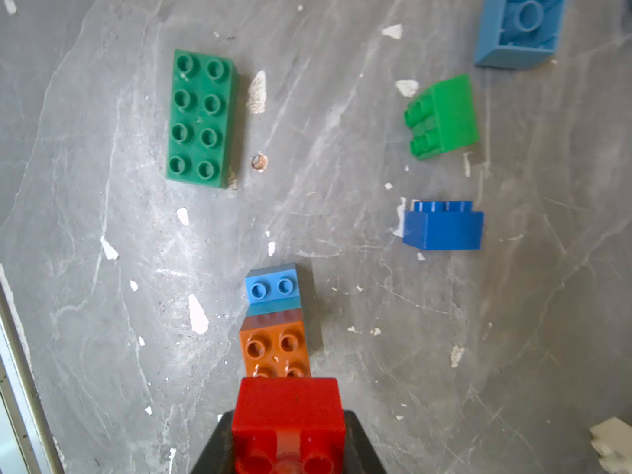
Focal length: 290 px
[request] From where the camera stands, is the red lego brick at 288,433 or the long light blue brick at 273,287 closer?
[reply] the red lego brick
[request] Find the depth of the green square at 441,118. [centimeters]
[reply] 15 centimeters
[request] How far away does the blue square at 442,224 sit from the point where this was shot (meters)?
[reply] 0.16 meters
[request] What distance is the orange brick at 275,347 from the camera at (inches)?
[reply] 6 inches
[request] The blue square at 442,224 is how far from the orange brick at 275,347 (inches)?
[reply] 4 inches
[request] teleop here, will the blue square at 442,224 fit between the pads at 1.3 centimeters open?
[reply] no
